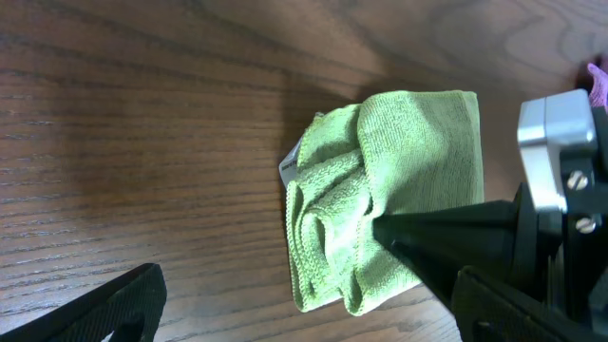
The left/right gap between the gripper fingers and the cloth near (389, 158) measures 2 inches to the right.
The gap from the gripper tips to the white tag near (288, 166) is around 4 inches.
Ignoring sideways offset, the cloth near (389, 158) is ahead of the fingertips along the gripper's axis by 4 inches.
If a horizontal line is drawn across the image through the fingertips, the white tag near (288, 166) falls above it.
